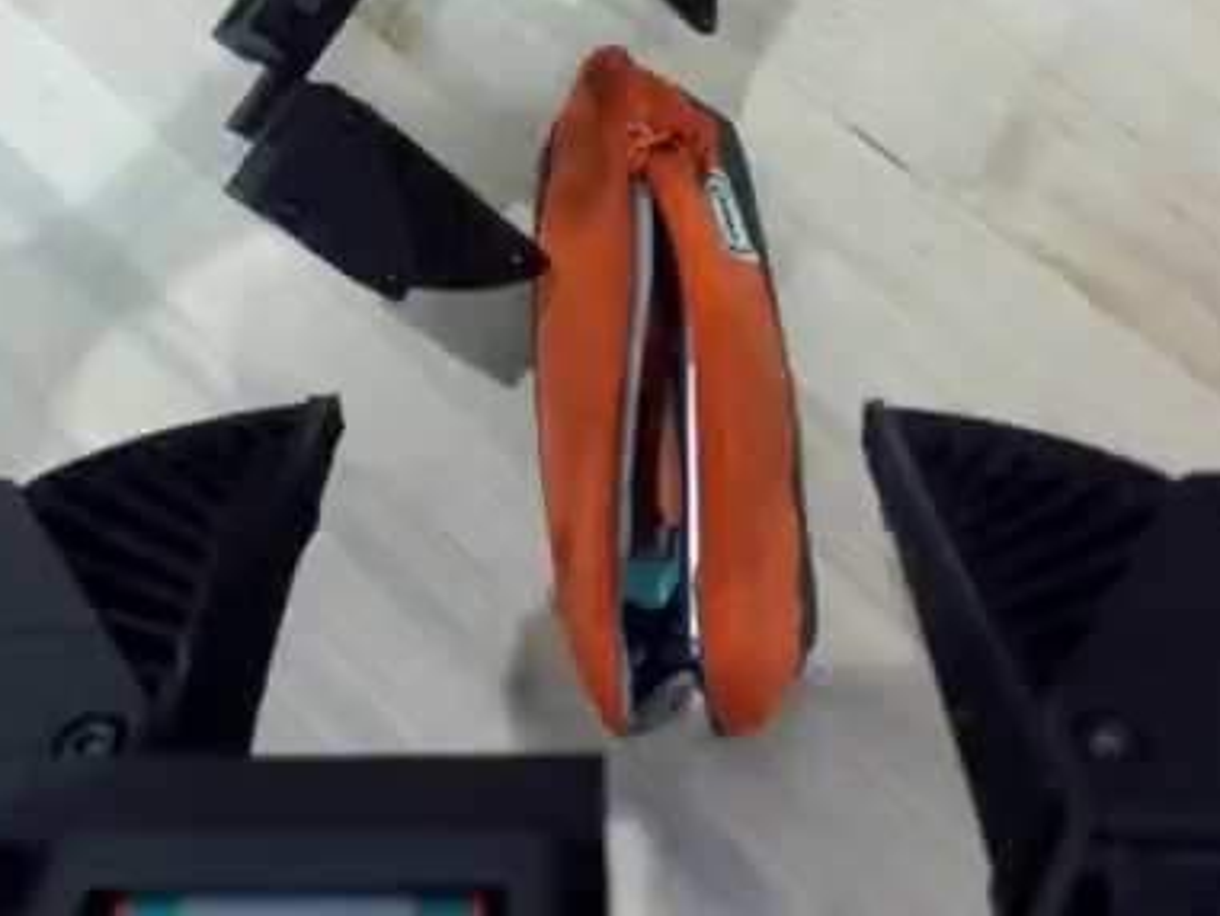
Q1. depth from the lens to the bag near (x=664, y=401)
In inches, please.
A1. It's 14.8 inches away.

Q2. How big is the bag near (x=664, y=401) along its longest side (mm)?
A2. I'd put the bag near (x=664, y=401) at 205 millimetres.

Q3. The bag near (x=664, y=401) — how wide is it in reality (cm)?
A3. That'd be about 8.5 centimetres.

